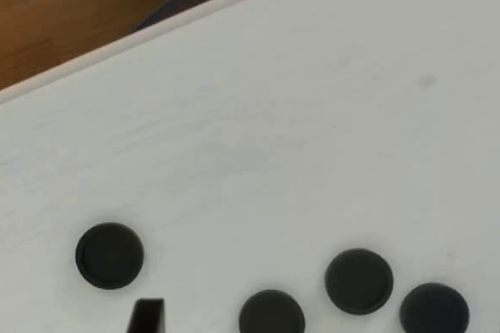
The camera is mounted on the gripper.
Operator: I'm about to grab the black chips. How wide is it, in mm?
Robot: Somewhere near 32 millimeters.
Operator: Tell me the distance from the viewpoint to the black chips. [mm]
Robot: Approximately 289 millimeters.
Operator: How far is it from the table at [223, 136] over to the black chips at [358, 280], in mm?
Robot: They're about 91 millimeters apart.
